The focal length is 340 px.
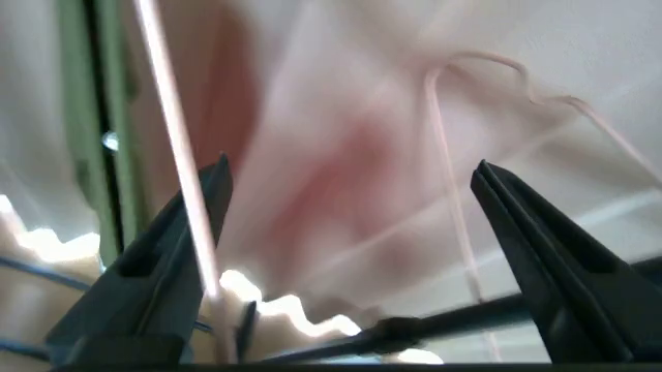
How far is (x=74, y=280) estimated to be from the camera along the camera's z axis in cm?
83.2

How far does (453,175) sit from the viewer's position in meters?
0.438

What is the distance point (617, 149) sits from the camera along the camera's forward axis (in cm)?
36.3

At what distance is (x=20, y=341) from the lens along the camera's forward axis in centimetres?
75.0

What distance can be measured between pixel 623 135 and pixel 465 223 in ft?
0.764

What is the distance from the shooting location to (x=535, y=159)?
39.3cm

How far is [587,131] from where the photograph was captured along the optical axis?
347mm

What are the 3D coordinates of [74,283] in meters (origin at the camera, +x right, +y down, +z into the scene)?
(-0.635, 0.243, 0.830)

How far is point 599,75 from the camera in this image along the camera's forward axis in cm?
29.3

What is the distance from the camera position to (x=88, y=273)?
848mm

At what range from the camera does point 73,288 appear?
0.829 meters

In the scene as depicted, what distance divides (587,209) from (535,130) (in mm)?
200

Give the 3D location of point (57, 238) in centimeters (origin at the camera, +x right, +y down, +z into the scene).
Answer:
(-68.6, 13.0, 83.8)

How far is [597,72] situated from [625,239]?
36.7 cm

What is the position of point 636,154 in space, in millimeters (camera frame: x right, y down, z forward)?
(342, -36, 365)

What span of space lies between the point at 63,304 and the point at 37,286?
0.071 meters
